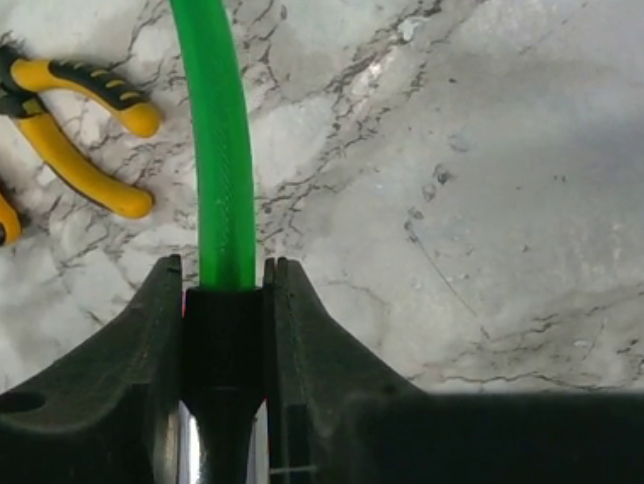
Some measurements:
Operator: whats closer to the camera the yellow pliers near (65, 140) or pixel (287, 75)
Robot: Pixel (287, 75) is closer to the camera.
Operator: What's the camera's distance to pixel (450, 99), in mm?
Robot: Estimated at 200 mm.
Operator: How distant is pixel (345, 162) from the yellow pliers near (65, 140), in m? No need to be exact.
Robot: Close to 0.14 m.
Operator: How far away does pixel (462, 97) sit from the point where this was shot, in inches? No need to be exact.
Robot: Its depth is about 8 in.
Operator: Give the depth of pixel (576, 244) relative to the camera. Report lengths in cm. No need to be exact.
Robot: It's about 20 cm away.
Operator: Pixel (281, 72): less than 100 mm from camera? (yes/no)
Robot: No
